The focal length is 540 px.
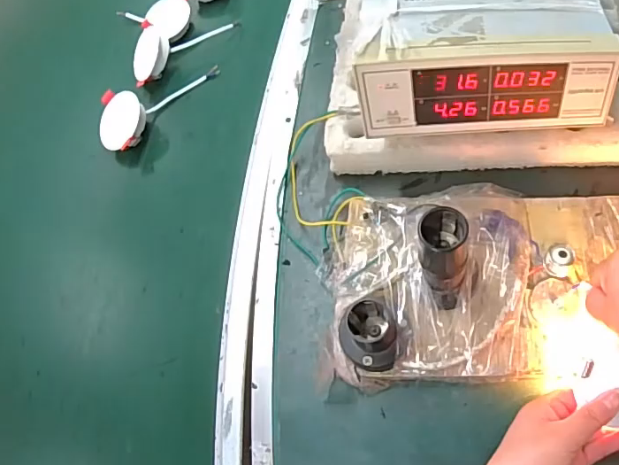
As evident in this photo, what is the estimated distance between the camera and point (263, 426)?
1.494 ft

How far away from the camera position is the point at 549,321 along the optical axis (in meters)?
0.41

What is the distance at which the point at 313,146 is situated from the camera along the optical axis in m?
0.57

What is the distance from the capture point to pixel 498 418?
0.41 meters

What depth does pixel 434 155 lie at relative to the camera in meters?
0.50

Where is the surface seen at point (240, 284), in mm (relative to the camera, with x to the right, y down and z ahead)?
(-70, 50, 536)

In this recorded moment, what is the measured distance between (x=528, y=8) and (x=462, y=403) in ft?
1.09

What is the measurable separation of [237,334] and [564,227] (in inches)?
12.65

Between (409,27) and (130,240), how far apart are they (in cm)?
39.8

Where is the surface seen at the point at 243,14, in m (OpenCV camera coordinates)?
(-0.114, -0.304, 0.747)

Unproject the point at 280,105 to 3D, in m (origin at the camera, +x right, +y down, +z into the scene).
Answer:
(-0.038, -0.141, 0.613)

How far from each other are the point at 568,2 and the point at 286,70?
34.6cm

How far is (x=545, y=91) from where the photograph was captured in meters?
0.40

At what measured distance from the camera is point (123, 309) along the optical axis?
1.893ft

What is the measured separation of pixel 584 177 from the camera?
0.48 metres

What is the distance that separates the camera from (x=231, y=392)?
489 millimetres

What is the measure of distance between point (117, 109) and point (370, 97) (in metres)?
0.38
